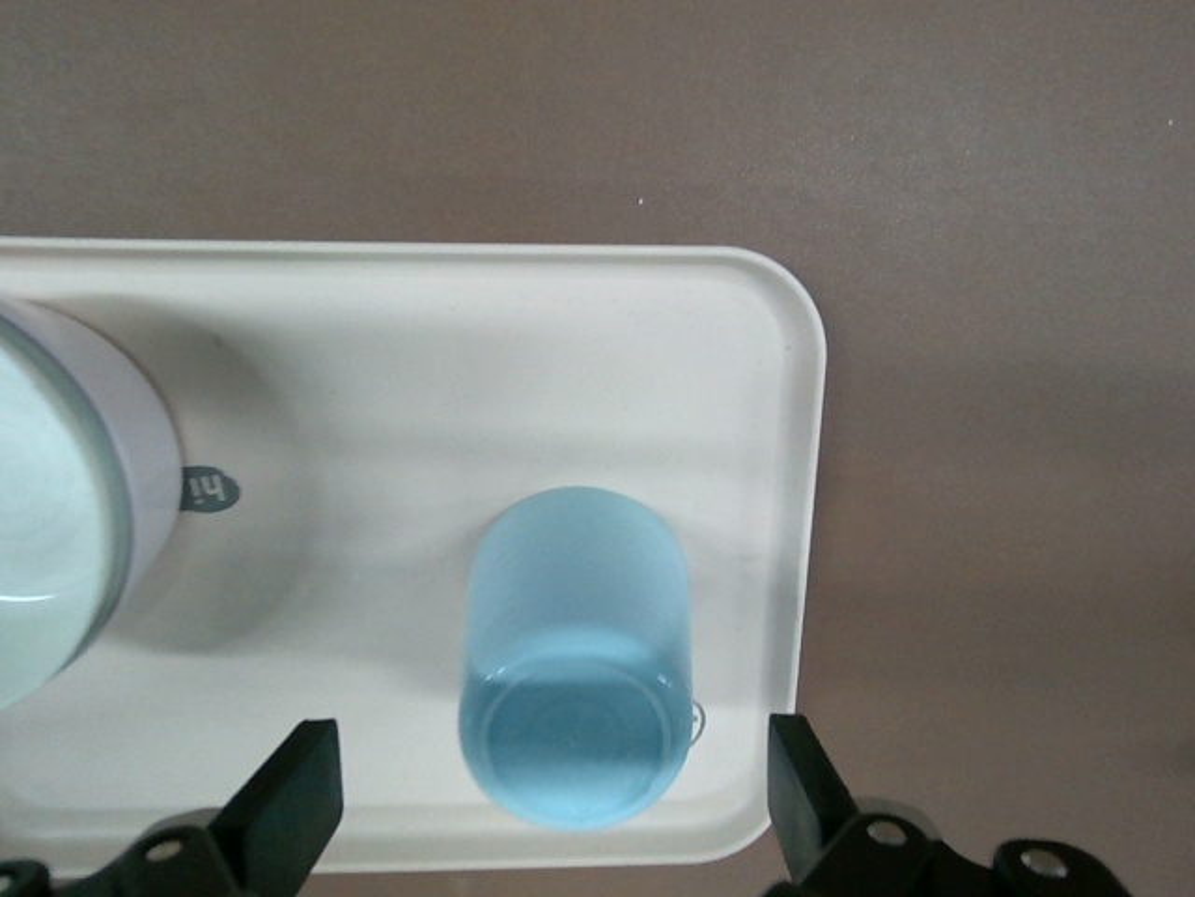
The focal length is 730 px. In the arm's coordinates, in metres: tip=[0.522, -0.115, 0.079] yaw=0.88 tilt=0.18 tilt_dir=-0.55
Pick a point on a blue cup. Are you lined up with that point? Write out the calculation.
Blue cup: at (576, 656)
Where the gripper would land: (557, 730)
Gap right in the image ≈ 0.005 m
Gap up in the image ≈ 0.017 m
Image right, in the arm's axes = (cos(yaw), sin(yaw)) = (cos(0.88), sin(0.88)) = (0.637, 0.771)
Image up, in the arm's axes = (-sin(yaw), cos(yaw)) = (-0.771, 0.637)
Move = gap right × image right + gap up × image up = 0.005 × (0.637, 0.771) + 0.017 × (-0.771, 0.637) = (-0.010, 0.015) m
Target = tip + move = (0.522, -0.115) + (-0.010, 0.015) = (0.512, -0.100) m
Distance to move = √((-0.010)² + 0.015²) = 0.018 m
Lined up (within 0.02 m)? 0.018 < 0.02, so yes
